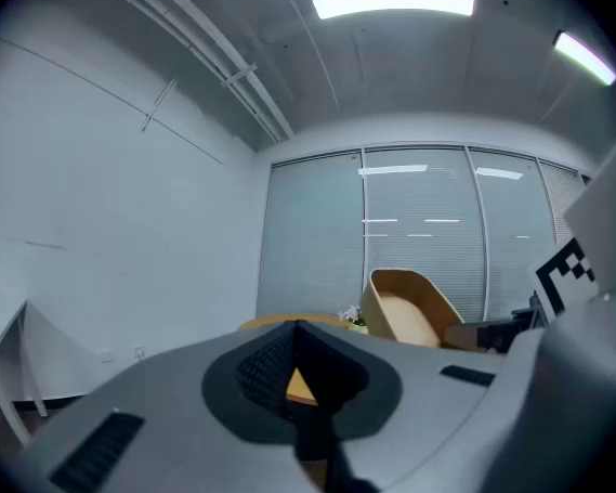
Input: For the spot at column 349, row 177 and the spot at column 166, row 147, which is farther from the camera?
Output: The spot at column 349, row 177
Input: how much behind the spot at column 274, row 113 is the spot at column 344, row 96
Output: Approx. 0.8ft
Input: i need the depth for the spot at column 314, row 273
Output: Approx. 4.8ft
